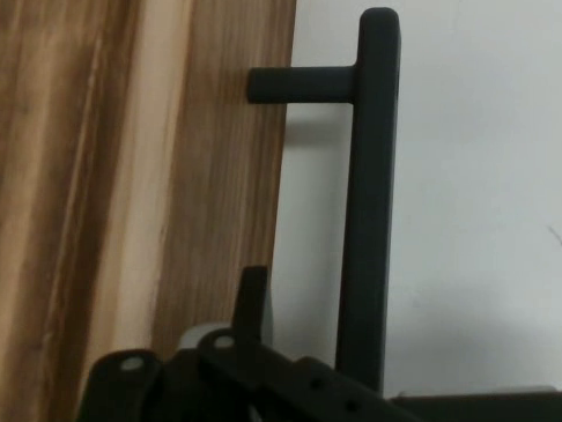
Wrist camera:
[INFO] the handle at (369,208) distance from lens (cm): 25
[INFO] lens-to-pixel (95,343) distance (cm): 19
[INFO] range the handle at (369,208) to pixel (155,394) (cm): 14
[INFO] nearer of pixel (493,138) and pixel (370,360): pixel (370,360)
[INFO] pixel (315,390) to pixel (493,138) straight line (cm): 21
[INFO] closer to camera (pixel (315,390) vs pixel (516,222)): pixel (315,390)
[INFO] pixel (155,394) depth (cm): 13
